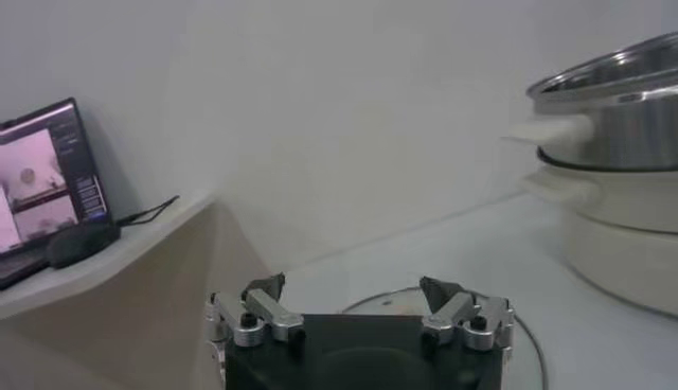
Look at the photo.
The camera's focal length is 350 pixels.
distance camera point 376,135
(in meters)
0.643 meters
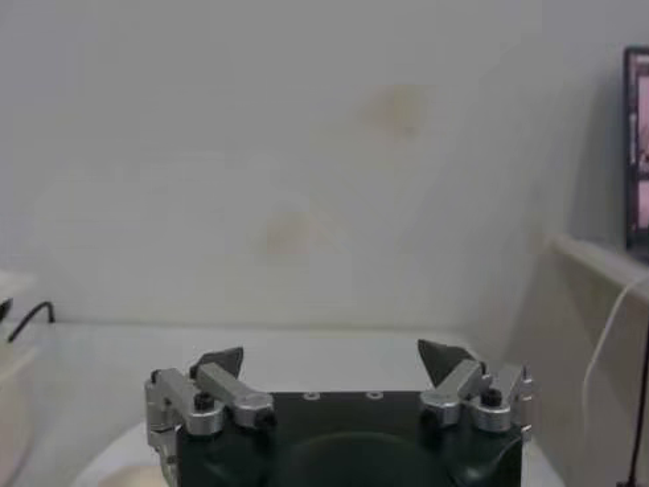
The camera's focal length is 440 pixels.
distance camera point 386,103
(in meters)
0.572 meters
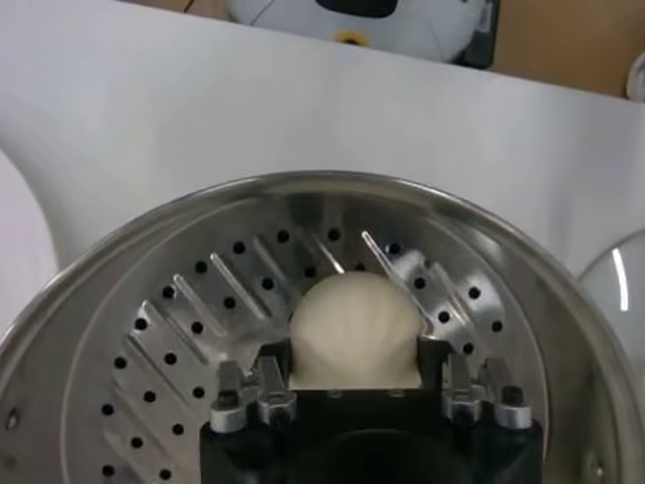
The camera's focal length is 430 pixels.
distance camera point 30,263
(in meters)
0.355 meters
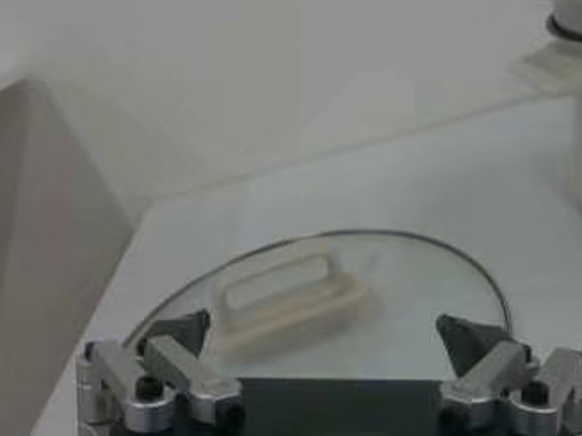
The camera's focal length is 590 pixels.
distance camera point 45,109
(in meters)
0.689 meters
